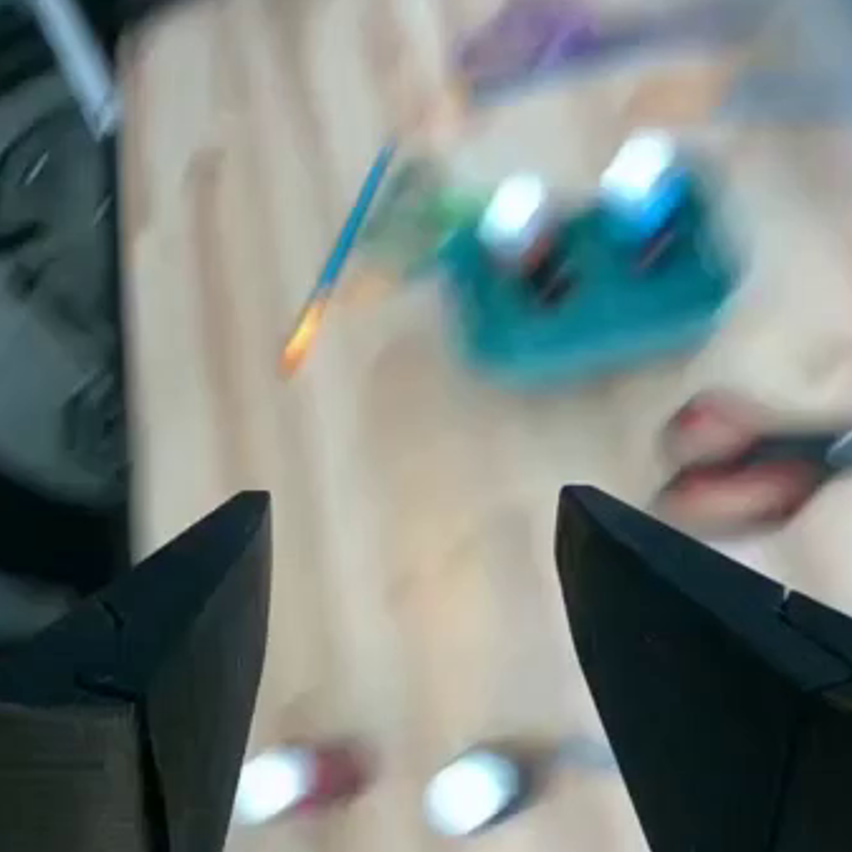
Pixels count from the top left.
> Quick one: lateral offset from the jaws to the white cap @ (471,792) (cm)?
4.0 to the right
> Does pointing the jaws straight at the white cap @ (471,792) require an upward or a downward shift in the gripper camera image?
down
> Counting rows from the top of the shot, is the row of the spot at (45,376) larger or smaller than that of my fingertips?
smaller
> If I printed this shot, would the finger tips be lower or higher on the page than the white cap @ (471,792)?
higher
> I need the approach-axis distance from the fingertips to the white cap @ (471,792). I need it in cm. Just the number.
17.1
